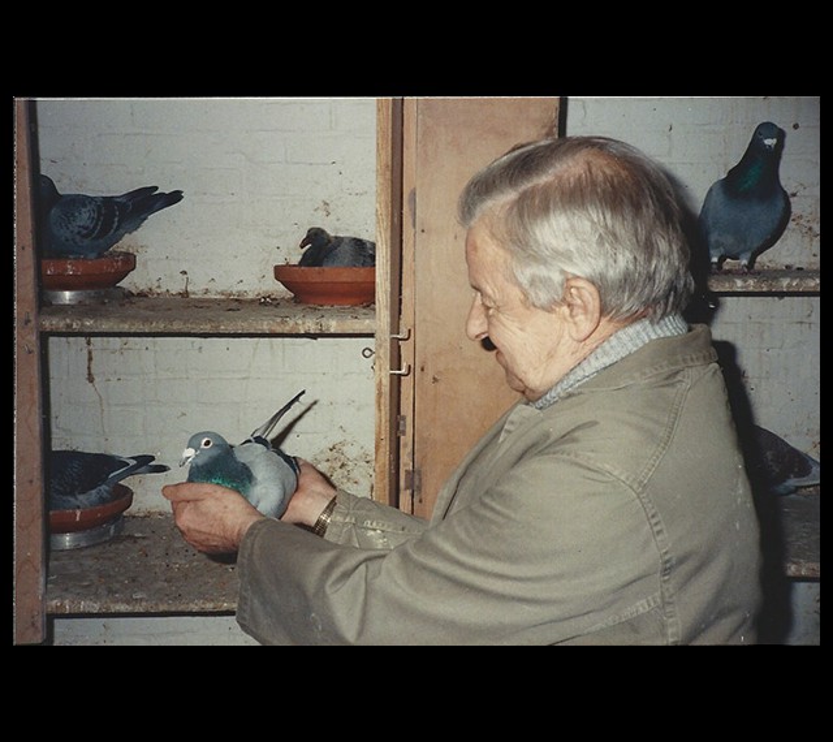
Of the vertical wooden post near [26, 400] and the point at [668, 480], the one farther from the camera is the vertical wooden post near [26, 400].
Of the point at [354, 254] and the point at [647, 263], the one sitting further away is the point at [354, 254].
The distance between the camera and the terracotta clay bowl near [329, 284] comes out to 7.2 feet.
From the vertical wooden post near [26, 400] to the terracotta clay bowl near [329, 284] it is 2.0 feet.
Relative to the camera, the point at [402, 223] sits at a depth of 6.6 feet.
